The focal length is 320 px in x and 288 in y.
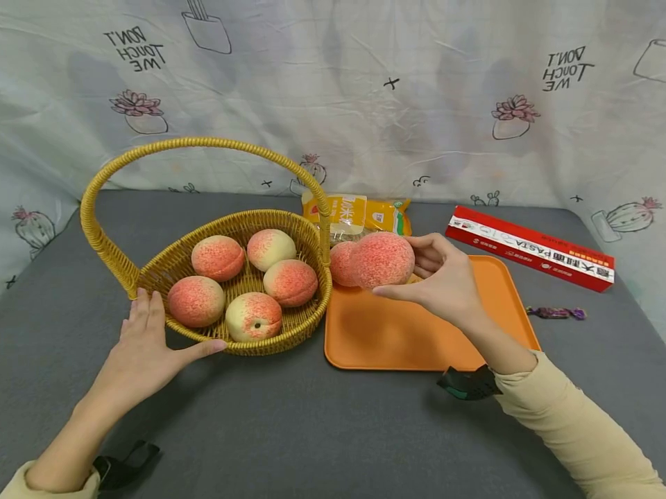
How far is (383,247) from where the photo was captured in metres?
0.333

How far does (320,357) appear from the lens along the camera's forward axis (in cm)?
44.8

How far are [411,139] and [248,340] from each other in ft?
1.456

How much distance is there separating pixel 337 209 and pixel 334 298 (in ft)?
0.610

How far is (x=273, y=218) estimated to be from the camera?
1.767ft

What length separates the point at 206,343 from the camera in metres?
0.365

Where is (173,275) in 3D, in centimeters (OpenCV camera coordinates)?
(-23.8, 4.3, 49.2)

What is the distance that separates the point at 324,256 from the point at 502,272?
0.324 meters

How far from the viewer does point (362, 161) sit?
61.0 centimetres

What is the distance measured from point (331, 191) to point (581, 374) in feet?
1.705

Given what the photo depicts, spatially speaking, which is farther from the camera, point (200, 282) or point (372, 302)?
point (372, 302)

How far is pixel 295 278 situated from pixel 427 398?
0.799 feet

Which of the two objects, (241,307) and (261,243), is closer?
(241,307)

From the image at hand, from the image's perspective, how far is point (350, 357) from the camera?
446mm

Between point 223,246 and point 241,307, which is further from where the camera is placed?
point 223,246

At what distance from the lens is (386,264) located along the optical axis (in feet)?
1.078

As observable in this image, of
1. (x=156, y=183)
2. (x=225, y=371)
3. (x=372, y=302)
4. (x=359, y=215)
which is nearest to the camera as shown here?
(x=225, y=371)

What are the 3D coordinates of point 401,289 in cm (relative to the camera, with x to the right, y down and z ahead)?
(6.9, 4.4, 32.3)

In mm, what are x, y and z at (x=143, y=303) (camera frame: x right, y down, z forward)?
(-230, 72, 400)

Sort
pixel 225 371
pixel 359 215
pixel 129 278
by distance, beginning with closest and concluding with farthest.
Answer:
pixel 129 278, pixel 225 371, pixel 359 215

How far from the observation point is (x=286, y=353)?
0.454 meters

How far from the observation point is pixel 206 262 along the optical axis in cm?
46.7

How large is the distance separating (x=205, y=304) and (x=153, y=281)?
9.9cm
